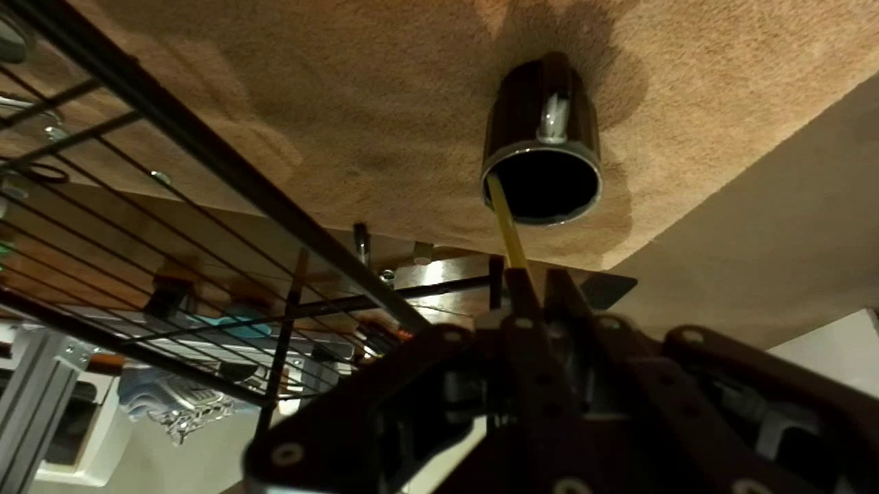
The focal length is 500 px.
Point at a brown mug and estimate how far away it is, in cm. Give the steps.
Position in the image: (515, 116)
Edge pixels: (535, 59), (544, 225)
Size in the image = √((544 − 535)² + (225 − 59)²) = 166 px
Physical size ≈ 10.5 cm
Distance = focal length × physical size ÷ size in the image = 500 × 10.5 ÷ 166 = 31.6 cm
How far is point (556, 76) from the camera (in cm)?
28.4
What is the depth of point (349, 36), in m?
0.31
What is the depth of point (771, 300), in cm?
202.1
